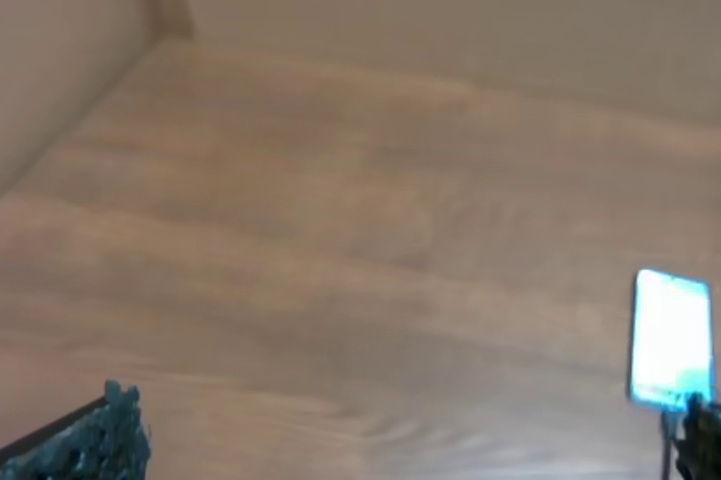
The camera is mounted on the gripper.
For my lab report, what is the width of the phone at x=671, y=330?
Roughly 8.1 centimetres
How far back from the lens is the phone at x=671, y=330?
Roughly 57.2 centimetres
